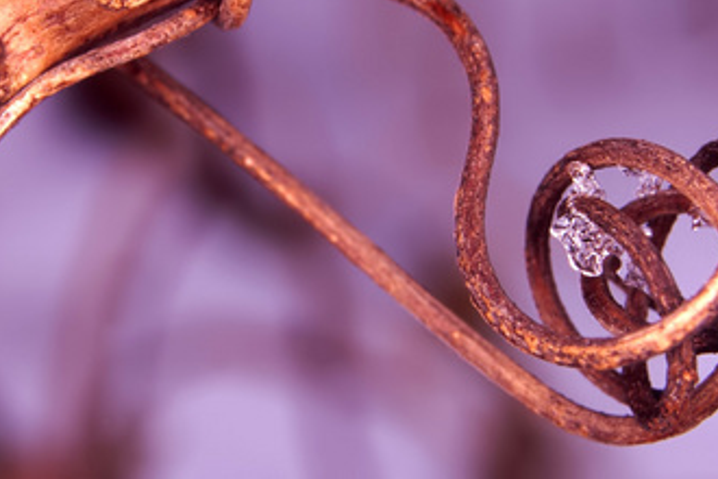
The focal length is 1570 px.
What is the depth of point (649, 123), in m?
0.114
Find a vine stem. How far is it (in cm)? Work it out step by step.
Position in the image: (381, 264)
Edge pixels: (129, 64), (638, 443)
Size in the image = sqrt((638 - 129)**2 + (443 - 64)**2) = 635 px
True size ~ 3.9 cm
Depth = focal length * true size / size in the image = 1570 * 3.9 / 635 = 9.6 cm
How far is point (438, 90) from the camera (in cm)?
11.7
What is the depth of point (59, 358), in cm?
11.2
